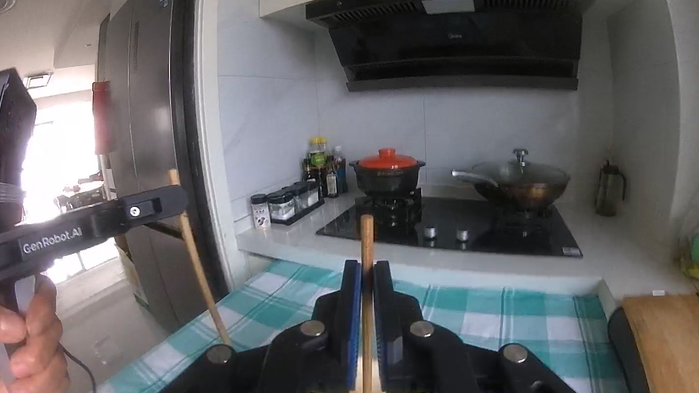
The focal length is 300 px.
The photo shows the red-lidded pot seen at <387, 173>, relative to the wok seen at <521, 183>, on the left.
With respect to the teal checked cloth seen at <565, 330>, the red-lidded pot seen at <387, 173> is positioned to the left in the frame.
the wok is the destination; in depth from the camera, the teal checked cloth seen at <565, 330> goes farther
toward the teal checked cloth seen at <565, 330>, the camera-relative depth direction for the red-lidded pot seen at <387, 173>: closer
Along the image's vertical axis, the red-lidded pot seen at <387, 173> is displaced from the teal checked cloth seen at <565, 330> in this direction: up.
